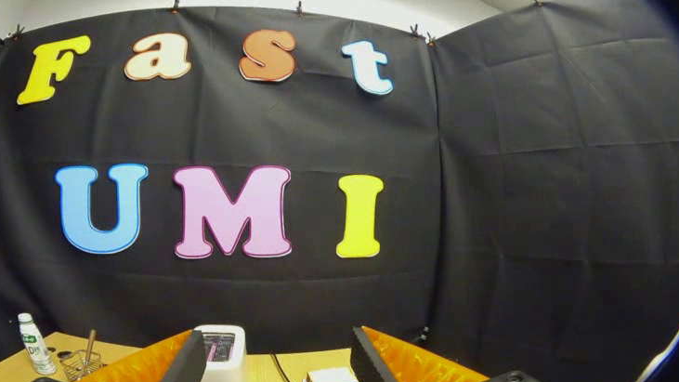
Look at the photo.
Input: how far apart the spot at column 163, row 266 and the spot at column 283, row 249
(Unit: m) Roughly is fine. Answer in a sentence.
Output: The direct distance between the spot at column 163, row 266 and the spot at column 283, row 249 works out to 0.40 metres.
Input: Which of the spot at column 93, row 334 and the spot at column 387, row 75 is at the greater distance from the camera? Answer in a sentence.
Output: In this photo, of the spot at column 93, row 334 and the spot at column 387, row 75, the more distant one is the spot at column 387, row 75.
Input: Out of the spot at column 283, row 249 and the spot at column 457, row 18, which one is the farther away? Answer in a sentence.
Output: Of the spot at column 283, row 249 and the spot at column 457, row 18, the more remote from the camera is the spot at column 457, row 18.
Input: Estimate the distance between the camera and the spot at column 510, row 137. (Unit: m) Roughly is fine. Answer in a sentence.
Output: From the viewpoint of this photo, the spot at column 510, row 137 is 0.96 metres away.
